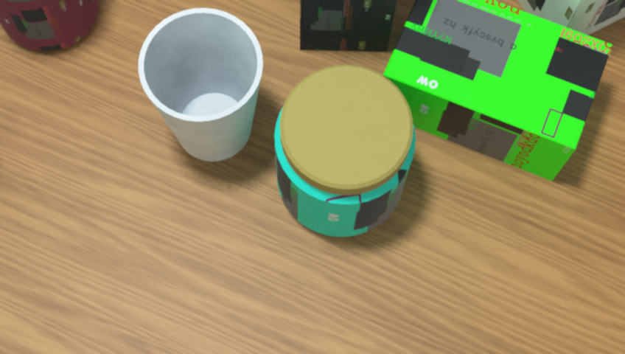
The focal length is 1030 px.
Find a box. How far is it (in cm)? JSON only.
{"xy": [497, 80], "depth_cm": 63.6}
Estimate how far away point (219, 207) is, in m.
0.672
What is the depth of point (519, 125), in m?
0.626
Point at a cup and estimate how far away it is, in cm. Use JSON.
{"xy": [203, 80], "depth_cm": 67.6}
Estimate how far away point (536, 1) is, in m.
0.696
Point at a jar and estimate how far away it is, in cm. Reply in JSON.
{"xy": [343, 150], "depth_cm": 58.3}
